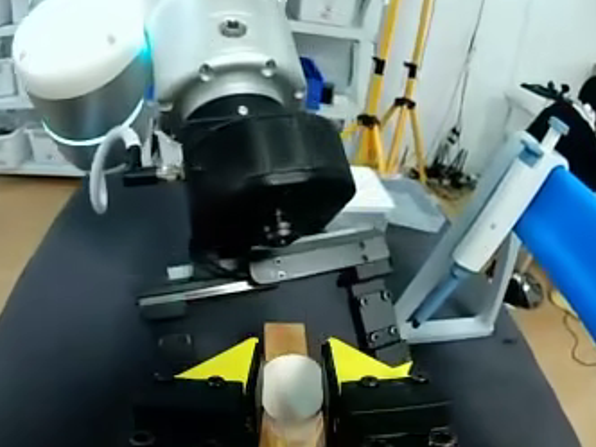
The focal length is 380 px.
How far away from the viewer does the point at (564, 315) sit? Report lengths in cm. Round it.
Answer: 156 cm
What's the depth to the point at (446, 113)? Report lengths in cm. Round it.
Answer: 244 cm
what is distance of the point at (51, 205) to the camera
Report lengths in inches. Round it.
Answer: 69 in
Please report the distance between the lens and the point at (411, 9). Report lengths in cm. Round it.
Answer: 198 cm
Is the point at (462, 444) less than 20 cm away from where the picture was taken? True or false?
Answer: False
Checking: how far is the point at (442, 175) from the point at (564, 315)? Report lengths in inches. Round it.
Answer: 53 in
